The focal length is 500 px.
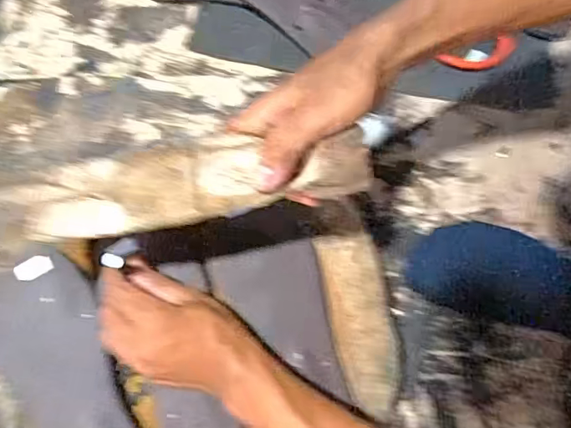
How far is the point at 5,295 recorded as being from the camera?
423mm

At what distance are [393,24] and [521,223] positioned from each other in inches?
13.20

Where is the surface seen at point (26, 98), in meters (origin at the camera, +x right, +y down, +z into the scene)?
(-0.304, -0.135, 0.543)

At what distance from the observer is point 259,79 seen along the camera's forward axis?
0.581 meters

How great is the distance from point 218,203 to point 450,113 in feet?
1.195

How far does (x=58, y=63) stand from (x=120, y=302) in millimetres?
341

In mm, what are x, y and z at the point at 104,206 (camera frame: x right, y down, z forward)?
(-123, -5, 327)

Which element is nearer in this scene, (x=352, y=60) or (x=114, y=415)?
(x=352, y=60)

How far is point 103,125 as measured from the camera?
1.794 ft

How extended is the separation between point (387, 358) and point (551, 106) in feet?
1.170

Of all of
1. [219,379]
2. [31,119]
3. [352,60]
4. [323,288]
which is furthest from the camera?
[31,119]

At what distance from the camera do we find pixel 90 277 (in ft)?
1.460

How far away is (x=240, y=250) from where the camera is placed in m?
0.473

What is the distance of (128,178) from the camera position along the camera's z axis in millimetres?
328

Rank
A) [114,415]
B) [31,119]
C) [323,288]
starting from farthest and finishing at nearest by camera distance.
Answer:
[31,119]
[323,288]
[114,415]

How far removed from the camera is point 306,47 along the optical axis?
1.908ft

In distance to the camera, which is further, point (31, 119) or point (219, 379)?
point (31, 119)

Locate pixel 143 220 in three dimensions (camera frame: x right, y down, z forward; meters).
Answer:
(-0.098, 0.004, 0.334)

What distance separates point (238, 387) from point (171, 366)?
53 millimetres

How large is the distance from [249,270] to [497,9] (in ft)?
0.939

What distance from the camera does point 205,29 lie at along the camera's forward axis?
1.918ft

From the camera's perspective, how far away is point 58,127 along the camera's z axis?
21.21 inches

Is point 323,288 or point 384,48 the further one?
point 323,288
